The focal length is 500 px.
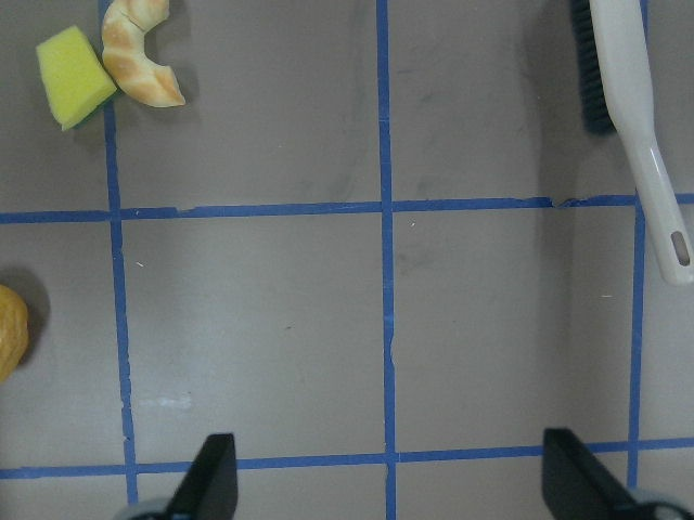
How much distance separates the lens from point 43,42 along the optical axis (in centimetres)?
44.0

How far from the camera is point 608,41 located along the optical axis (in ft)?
1.34

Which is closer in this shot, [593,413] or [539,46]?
[539,46]

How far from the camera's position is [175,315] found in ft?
1.51

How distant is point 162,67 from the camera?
427 millimetres

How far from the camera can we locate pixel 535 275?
471 mm

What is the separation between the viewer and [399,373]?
1.555 ft

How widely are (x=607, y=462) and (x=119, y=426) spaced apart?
47.1 centimetres

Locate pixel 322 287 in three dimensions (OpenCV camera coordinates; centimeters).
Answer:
(-2.9, 2.9, 46.4)

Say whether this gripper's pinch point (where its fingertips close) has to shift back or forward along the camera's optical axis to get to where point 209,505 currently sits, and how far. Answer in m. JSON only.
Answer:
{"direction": "back", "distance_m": 0.042}

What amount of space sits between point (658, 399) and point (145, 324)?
49.6cm

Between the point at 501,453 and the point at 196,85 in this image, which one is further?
the point at 501,453

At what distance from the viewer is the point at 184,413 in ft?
1.54

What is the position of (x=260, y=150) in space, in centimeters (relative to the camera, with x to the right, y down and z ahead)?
(-8.4, -9.6, 45.2)

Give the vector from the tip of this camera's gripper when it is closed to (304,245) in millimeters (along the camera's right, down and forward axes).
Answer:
(-56, -70, 301)

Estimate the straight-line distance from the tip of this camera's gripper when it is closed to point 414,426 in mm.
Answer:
339

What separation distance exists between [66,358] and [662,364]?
22.20 inches

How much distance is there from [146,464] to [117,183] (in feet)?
0.86

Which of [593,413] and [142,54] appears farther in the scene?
[593,413]

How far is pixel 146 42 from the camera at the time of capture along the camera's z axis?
443 millimetres

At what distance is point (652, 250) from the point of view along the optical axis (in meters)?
0.47

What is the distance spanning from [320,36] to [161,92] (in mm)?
147

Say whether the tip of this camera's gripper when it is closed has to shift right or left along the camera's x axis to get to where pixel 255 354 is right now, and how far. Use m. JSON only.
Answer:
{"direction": "left", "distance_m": 0.102}

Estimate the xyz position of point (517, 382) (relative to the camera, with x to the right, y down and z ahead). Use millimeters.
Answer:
(157, 121, 479)

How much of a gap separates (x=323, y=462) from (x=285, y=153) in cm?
29.3
